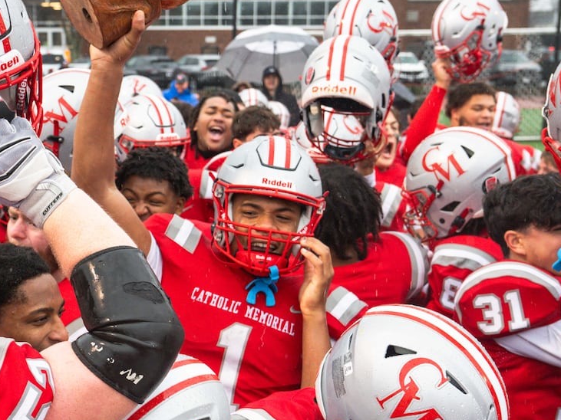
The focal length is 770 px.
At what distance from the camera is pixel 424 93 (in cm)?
2750

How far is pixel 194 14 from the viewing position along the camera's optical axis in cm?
5208

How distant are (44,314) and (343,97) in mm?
2487

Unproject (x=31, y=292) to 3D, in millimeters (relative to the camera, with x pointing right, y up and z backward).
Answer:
(-1054, -348, -3125)

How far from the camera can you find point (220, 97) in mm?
7028

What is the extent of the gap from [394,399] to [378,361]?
128 mm

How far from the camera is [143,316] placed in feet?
5.38

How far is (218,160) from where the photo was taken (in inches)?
200

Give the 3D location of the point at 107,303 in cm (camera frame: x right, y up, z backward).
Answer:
(-38, -21, -164)

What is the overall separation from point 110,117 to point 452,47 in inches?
173

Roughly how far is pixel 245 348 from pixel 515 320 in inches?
42.5

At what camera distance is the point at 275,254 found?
3332 mm

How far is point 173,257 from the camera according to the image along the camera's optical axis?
3.39 meters

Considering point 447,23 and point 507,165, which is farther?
point 447,23

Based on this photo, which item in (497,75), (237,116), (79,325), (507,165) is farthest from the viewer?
(497,75)

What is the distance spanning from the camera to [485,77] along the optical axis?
22.3m

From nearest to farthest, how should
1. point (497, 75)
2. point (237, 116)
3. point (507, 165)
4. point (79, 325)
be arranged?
point (79, 325), point (507, 165), point (237, 116), point (497, 75)

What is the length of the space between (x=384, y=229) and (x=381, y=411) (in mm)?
2539

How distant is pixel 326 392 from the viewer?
258 cm

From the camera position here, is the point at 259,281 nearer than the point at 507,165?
Yes

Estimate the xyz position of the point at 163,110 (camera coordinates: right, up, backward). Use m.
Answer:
(-0.83, 0.71, -5.45)

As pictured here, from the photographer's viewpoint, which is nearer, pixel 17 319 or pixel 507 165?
pixel 17 319

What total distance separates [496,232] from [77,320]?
213 centimetres
